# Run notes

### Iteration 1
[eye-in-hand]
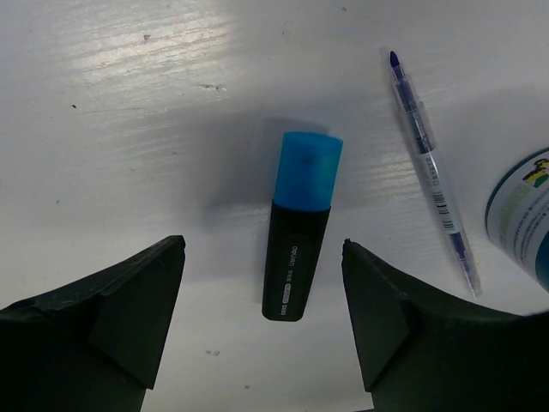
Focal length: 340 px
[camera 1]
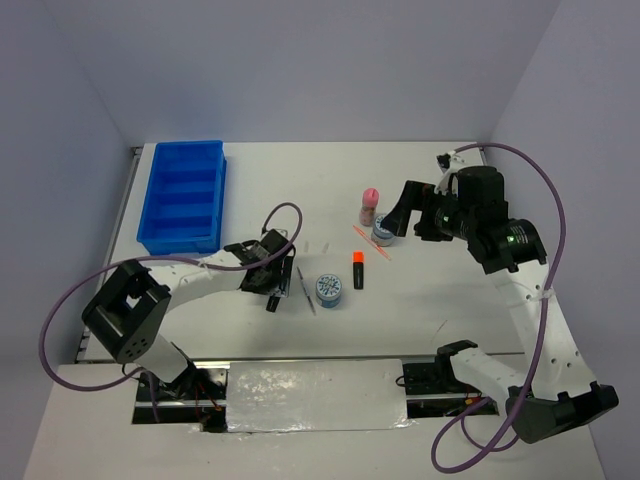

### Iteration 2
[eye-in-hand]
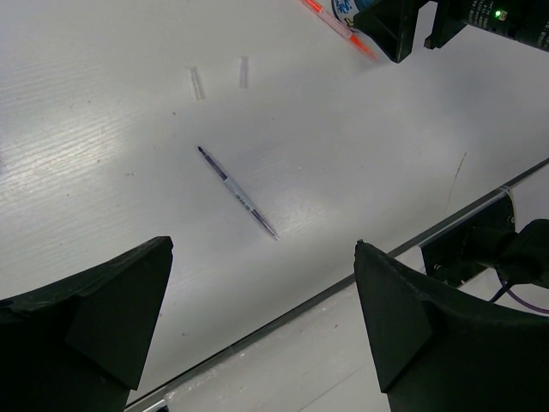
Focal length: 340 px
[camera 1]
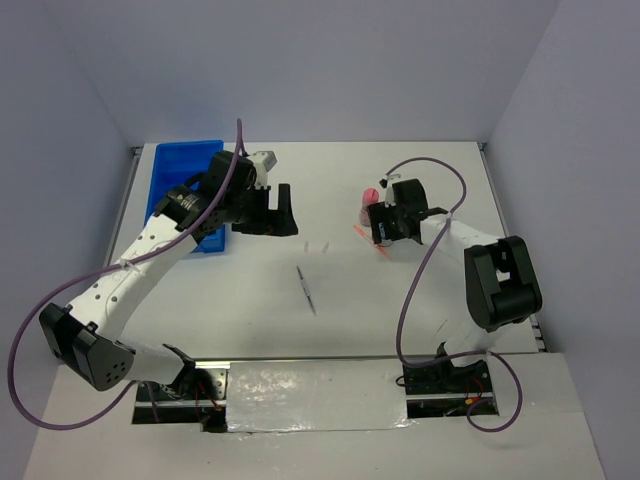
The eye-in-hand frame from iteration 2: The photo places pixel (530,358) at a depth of 50 millimetres.
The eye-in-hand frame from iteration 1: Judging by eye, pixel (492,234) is 174 millimetres from the camera.
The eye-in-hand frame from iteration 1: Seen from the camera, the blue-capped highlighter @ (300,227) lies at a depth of 156 millimetres.
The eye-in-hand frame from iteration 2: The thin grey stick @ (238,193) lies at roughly 387 millimetres from the camera.
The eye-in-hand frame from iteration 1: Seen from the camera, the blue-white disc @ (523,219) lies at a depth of 149 millimetres.
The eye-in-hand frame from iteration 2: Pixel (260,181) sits 397 millimetres from the camera.
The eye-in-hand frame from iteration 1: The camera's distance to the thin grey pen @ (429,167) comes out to 158 millimetres.
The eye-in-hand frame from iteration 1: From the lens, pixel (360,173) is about 161 millimetres away.
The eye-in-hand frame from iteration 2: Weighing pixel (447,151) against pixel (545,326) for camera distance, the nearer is pixel (545,326).
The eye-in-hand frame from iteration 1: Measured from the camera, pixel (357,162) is 159 millimetres away.
